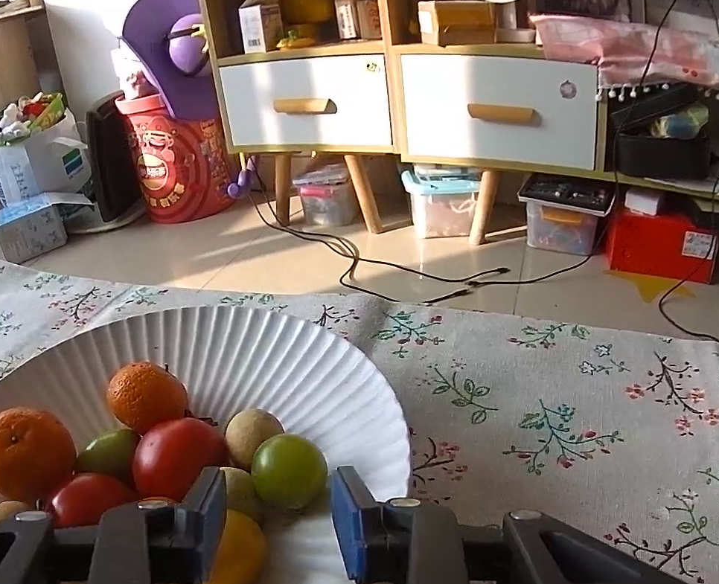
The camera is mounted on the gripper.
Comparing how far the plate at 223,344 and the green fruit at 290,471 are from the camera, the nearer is the green fruit.
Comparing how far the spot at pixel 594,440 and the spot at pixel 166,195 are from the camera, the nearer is the spot at pixel 594,440.
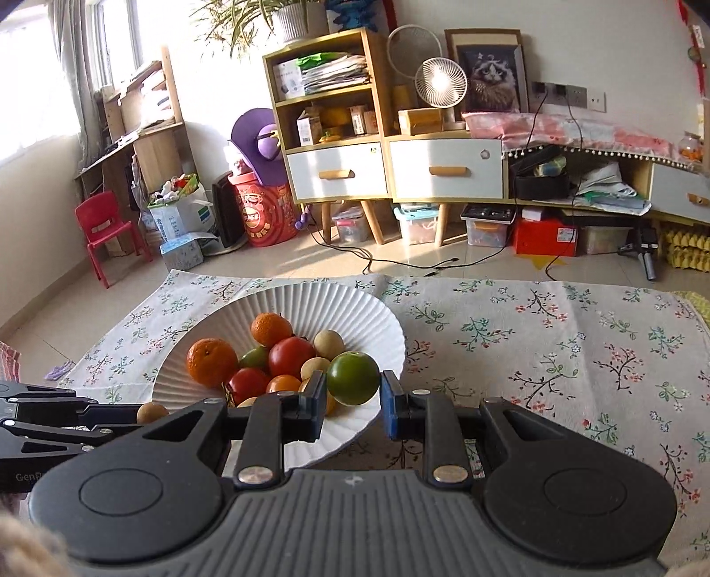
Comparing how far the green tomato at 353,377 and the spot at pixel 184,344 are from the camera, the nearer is the green tomato at 353,377.
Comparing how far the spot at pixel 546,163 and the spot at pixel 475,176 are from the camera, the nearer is the spot at pixel 546,163.
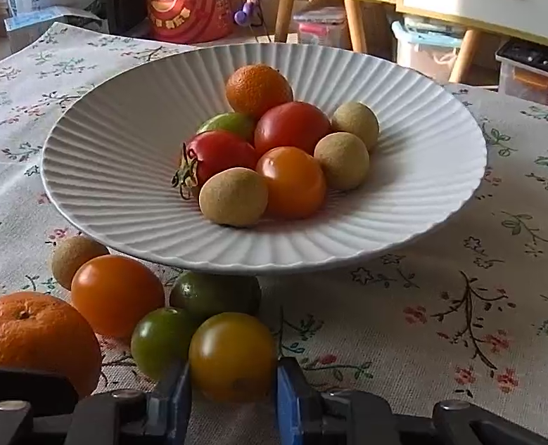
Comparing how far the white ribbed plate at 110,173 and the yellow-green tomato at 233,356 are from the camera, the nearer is the yellow-green tomato.
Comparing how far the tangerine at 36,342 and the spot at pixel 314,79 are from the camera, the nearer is the tangerine at 36,342.
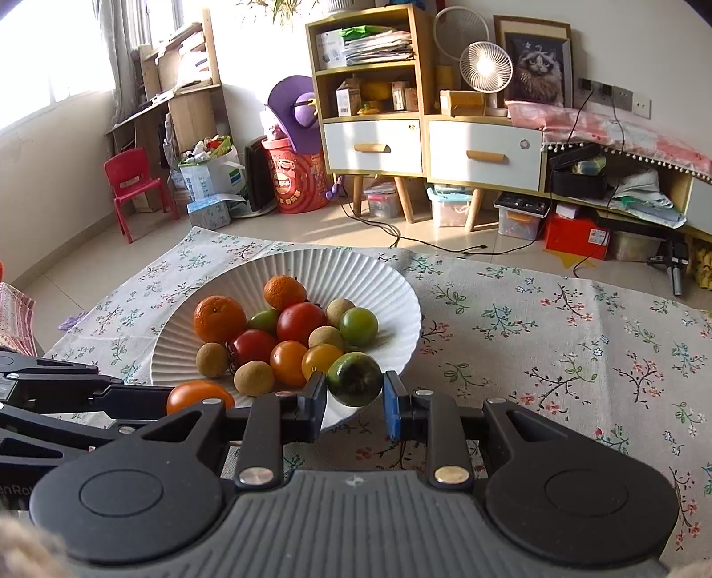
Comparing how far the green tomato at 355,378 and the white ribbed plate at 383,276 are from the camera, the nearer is the green tomato.
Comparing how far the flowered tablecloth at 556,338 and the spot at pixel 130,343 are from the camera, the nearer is the flowered tablecloth at 556,338.
